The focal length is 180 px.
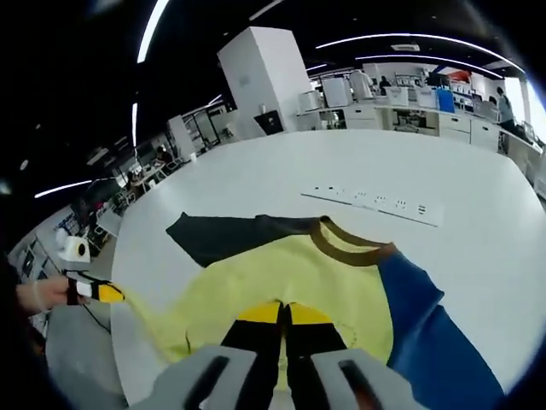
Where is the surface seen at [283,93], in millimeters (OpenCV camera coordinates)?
(34, -1914, 2290)

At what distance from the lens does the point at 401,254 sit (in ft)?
0.632

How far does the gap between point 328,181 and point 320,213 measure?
125mm

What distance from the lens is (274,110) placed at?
2.348 metres

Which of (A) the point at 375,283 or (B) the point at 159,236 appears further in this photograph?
(B) the point at 159,236

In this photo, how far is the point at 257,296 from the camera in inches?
8.62

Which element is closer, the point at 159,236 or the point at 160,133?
the point at 159,236

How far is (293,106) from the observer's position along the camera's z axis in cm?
246.1

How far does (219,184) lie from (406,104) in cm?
206.1

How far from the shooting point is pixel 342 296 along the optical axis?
18.3 cm

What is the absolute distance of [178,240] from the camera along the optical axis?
40.3cm

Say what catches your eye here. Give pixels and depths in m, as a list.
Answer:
- white power strip (371, 203): 0.304 m
- shirt (281, 278): 0.232 m

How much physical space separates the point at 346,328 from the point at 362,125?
7.341ft

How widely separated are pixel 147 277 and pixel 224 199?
1.012ft

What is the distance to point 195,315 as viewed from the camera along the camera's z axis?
0.217 metres

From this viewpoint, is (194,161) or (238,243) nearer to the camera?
(238,243)

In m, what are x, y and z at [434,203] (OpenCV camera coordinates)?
(0.286, -0.027, 0.246)

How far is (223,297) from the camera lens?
23.1cm
